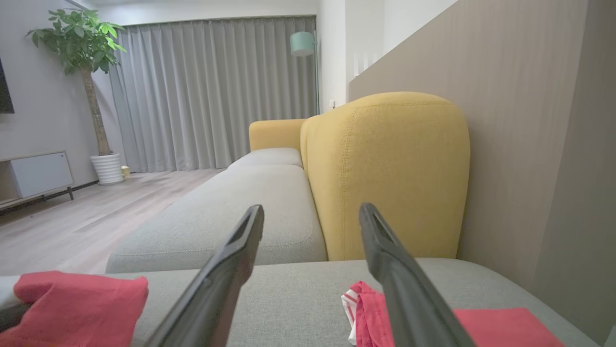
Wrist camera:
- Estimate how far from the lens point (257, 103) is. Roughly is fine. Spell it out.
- twelve feet
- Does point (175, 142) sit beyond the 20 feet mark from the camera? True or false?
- false
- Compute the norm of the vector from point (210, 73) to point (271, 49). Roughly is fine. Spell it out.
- three feet
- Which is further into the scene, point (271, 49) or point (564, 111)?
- point (271, 49)
